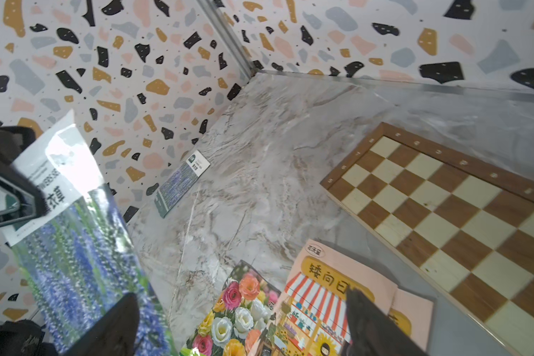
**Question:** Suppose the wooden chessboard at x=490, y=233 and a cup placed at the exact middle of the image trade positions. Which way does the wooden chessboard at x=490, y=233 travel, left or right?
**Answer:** left

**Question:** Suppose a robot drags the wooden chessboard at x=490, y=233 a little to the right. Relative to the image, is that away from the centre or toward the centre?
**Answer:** away from the centre

